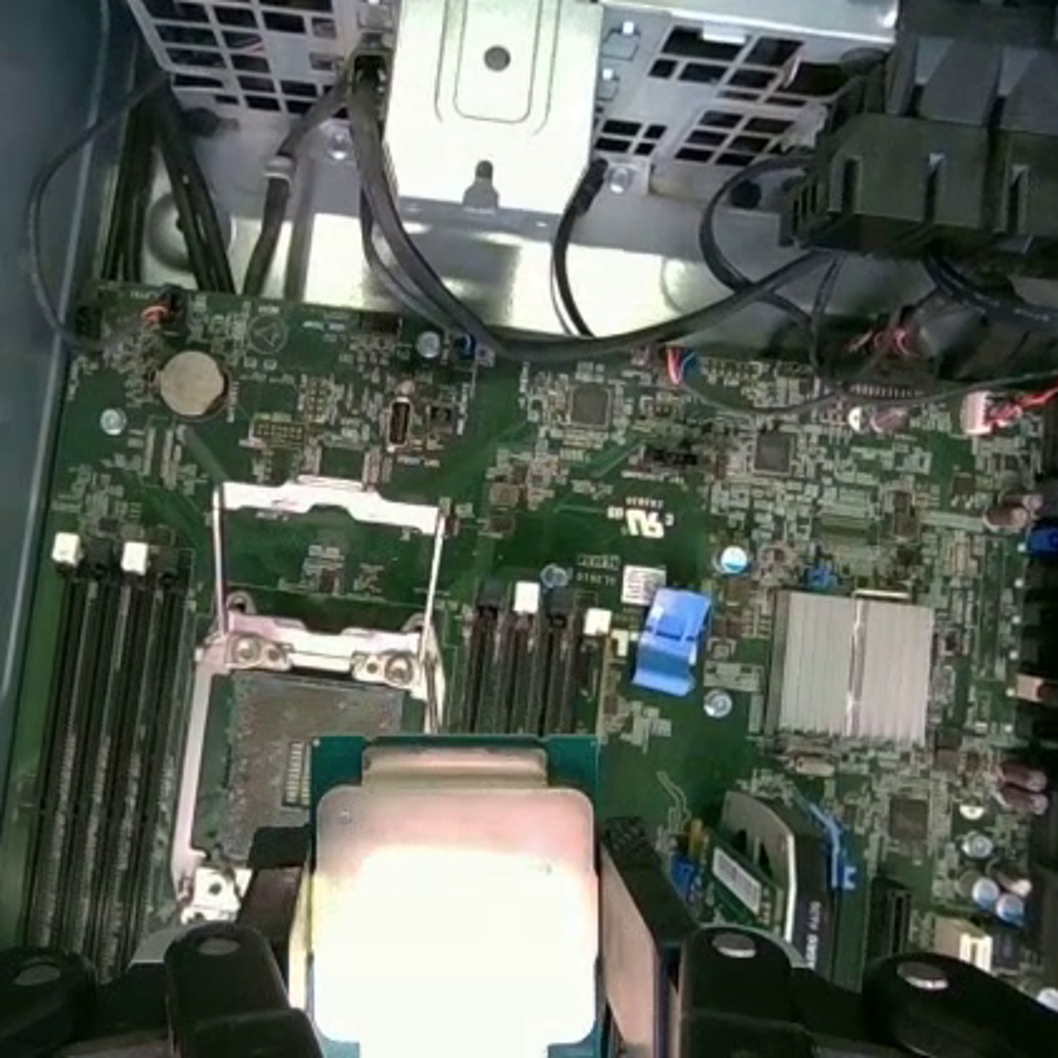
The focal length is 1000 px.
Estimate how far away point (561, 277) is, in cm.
32.1
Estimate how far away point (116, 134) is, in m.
0.327
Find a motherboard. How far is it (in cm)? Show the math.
Pixel: (845, 762)
Opposite edges: (31, 618), (1013, 721)
Apparent span = sqrt((1013 - 31)**2 + (721 - 618)**2) = 987 px
Actual span ~ 30.1 cm
Distance = focal length * actual span / apparent span = 1000 * 30.1 / 987 = 30.5 cm
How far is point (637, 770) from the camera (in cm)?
30.0
